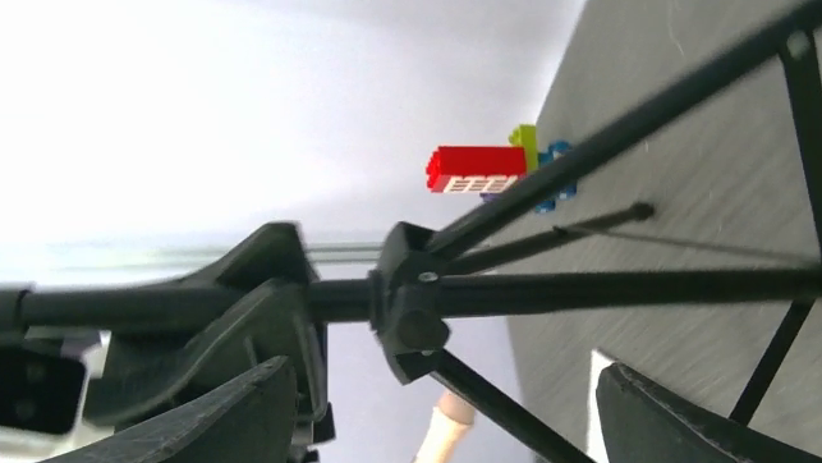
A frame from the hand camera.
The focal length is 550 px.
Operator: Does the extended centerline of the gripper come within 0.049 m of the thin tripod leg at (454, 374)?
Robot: no
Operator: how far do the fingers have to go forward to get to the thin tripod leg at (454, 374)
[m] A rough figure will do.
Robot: approx. 0.04 m
